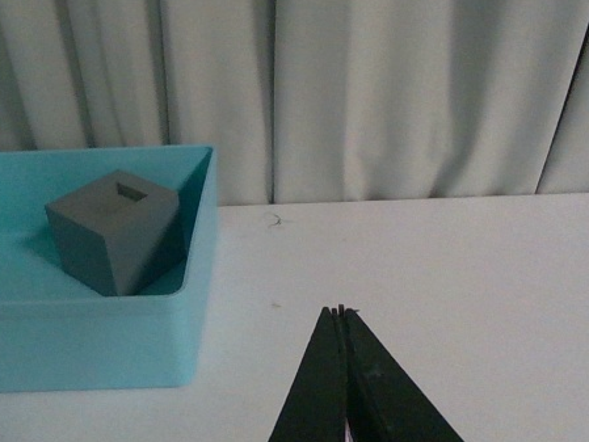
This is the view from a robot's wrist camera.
whats closer to the camera the spot at pixel <399, 146> or the spot at pixel <91, 5>
Answer: the spot at pixel <91, 5>
Which is closer: the spot at pixel <327, 318>, the spot at pixel <480, 244>?
Answer: The spot at pixel <327, 318> is closest.
For the spot at pixel <419, 356> and the spot at pixel <503, 88>, which is farther from the camera?
Answer: That's the spot at pixel <503, 88>.
